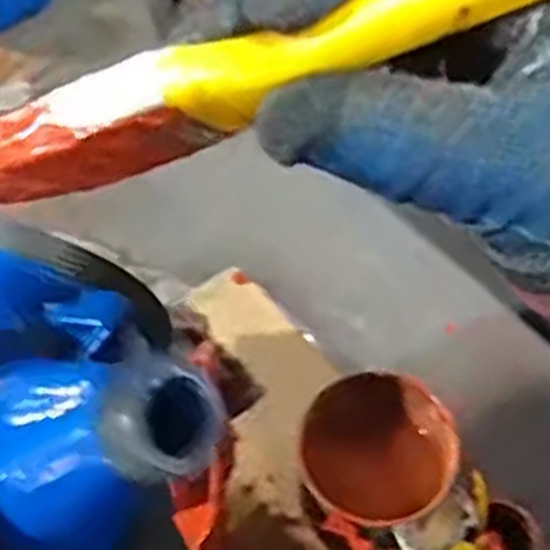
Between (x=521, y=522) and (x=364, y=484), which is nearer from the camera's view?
(x=364, y=484)

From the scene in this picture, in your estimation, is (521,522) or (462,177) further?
(521,522)

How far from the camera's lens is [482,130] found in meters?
0.199

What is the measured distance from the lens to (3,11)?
123.1 cm

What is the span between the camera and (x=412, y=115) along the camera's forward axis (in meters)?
0.197

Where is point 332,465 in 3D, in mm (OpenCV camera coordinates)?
(34, 114, 570)

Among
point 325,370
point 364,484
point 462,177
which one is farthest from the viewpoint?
point 325,370

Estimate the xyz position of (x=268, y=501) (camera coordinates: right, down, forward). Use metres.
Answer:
(-0.004, 0.146, 0.616)

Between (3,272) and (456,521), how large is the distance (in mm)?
439

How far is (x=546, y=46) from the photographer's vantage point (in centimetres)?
20.3

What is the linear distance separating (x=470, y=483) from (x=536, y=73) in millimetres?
519

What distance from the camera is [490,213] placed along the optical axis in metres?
0.204

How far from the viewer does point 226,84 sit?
201 mm

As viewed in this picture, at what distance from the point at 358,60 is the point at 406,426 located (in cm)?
43.1

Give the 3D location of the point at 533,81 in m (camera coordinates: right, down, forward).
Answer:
(0.056, -0.041, 0.205)

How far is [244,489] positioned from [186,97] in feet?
1.478

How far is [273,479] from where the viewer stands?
62.8cm

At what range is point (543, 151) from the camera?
201mm

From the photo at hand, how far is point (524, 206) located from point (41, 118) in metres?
0.106

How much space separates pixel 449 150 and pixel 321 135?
2.7 cm

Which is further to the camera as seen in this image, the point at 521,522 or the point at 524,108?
the point at 521,522

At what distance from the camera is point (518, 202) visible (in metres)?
0.202

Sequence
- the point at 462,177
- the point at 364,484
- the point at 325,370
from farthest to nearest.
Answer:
the point at 325,370 > the point at 364,484 > the point at 462,177
